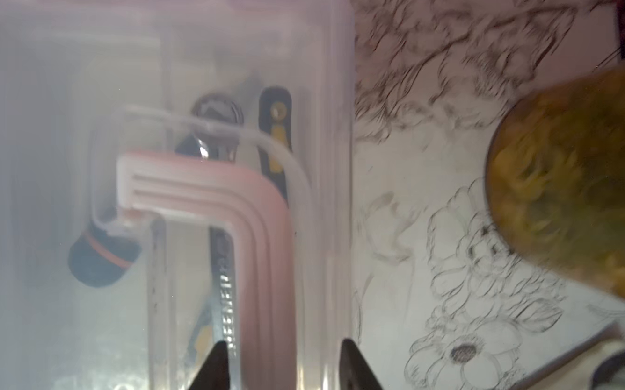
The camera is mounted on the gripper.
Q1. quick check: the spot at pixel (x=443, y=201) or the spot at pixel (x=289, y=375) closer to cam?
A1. The spot at pixel (x=289, y=375)

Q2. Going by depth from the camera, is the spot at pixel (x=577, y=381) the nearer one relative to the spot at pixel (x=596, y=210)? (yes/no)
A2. No

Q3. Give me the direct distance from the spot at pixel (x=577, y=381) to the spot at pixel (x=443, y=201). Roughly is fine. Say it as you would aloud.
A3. One hundred eighty-two millimetres

